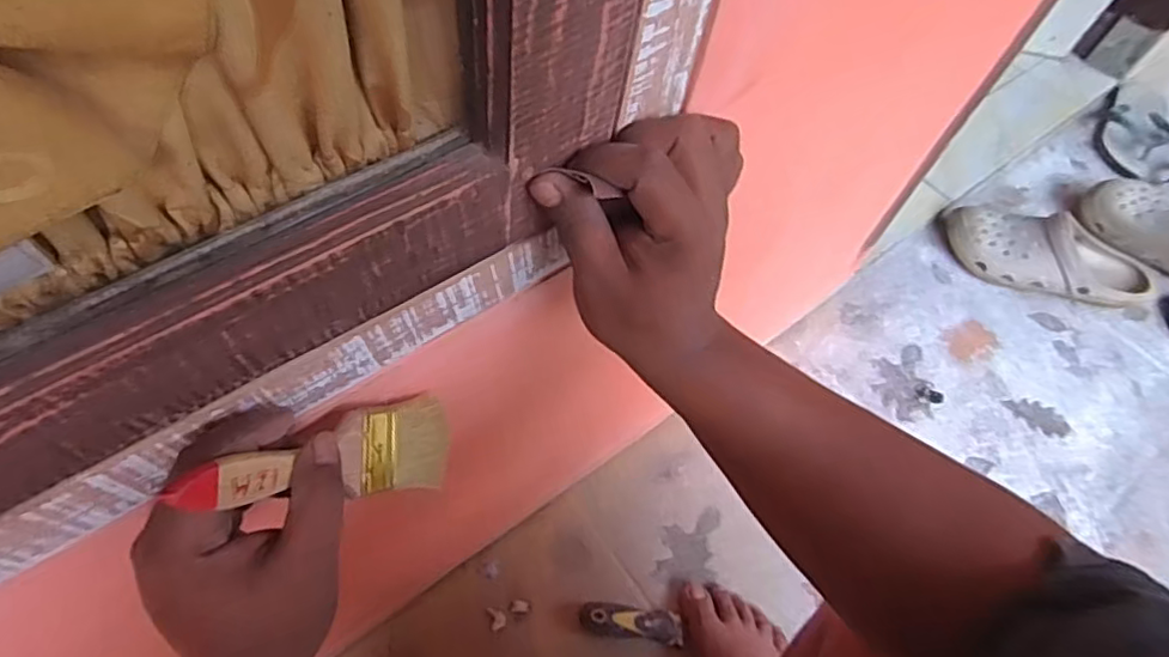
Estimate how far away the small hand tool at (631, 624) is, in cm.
77.5
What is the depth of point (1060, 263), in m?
0.993
